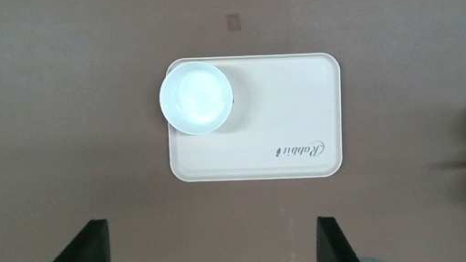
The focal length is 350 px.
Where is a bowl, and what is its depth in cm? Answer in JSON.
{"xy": [196, 97], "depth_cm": 60.9}
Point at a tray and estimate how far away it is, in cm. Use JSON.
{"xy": [281, 131], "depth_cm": 62.7}
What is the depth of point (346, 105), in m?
0.62
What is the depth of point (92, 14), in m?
0.62
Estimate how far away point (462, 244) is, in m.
0.63
